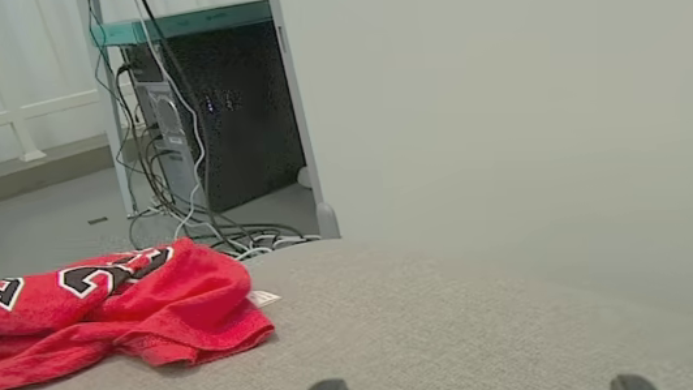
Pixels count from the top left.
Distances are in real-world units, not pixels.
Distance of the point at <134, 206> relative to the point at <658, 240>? My estimate is 61.3 inches.
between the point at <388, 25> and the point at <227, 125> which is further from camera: I'd go with the point at <227, 125>.
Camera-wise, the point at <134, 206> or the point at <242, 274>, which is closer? It looks like the point at <242, 274> is nearer.
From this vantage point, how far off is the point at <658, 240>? About 25.5 inches.
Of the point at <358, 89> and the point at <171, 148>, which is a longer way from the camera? The point at <171, 148> is further.
